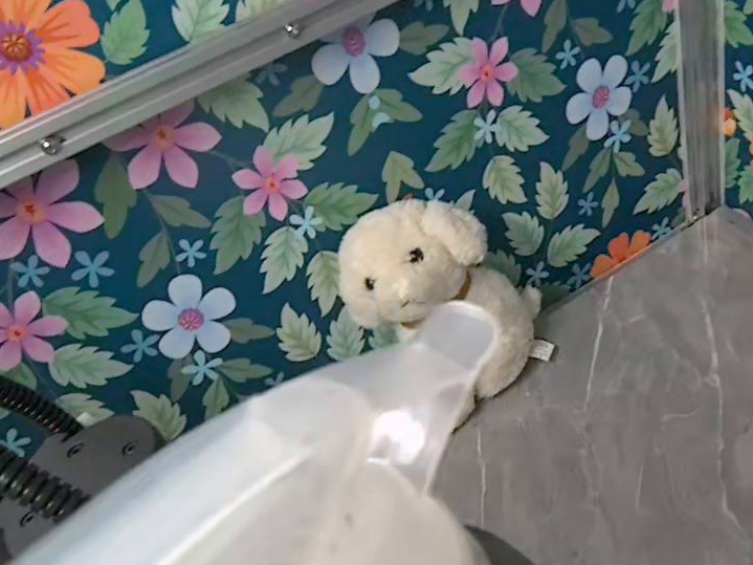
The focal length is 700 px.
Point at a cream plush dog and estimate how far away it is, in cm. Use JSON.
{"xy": [408, 256], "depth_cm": 67.7}
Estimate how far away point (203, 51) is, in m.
0.559
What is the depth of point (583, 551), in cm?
63.3
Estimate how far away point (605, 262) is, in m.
0.933
